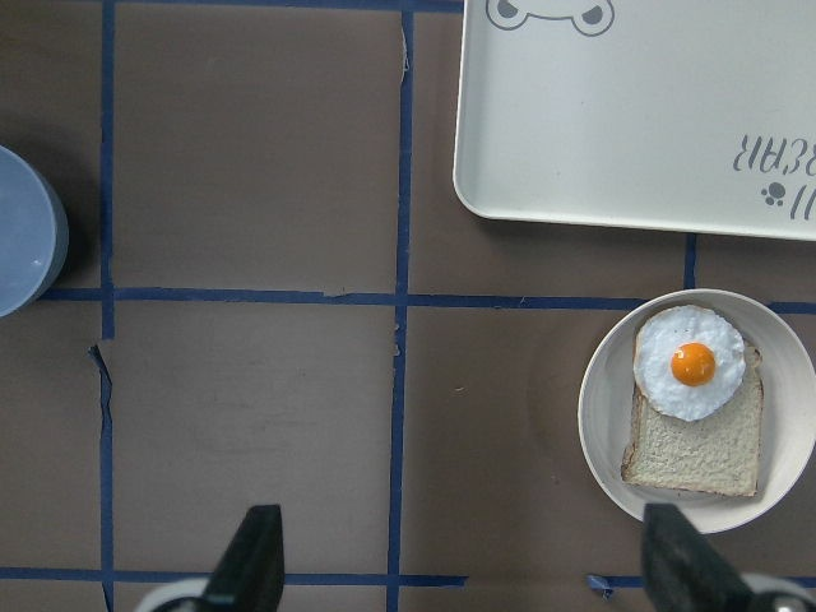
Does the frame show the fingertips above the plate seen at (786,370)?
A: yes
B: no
B
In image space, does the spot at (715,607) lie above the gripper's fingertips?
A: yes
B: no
B
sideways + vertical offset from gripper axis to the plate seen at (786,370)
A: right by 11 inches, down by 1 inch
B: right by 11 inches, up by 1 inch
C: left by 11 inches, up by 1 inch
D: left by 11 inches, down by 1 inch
A
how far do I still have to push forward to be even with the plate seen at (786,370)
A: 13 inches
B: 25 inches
A
